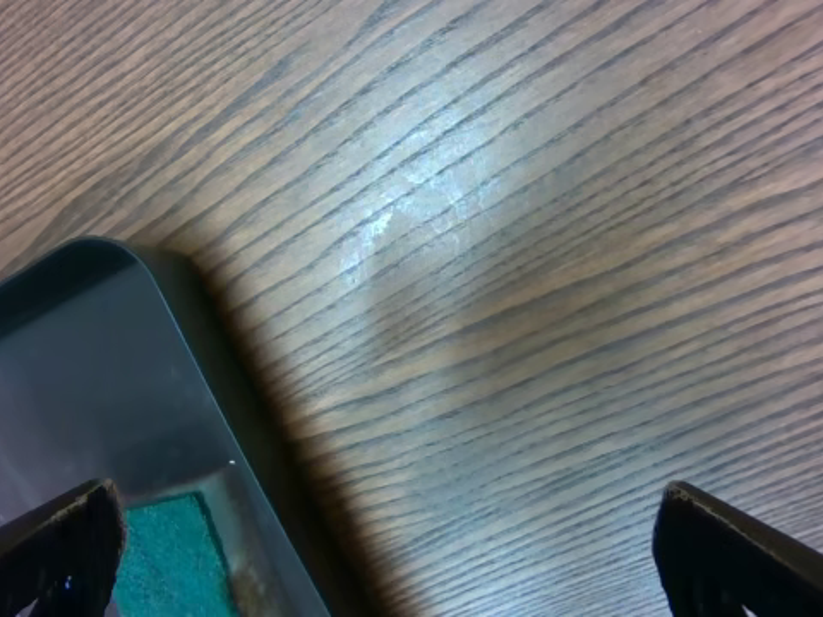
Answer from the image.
- pointing at the green sponge: required horizontal and vertical move
[cm] No need to be exact. Answer in JSON. Count right and up as positive.
- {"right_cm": -9, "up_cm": -12}
- From this vantage point, how far off is the green sponge in cm? No need to be exact. Answer in JSON.
- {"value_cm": 22}
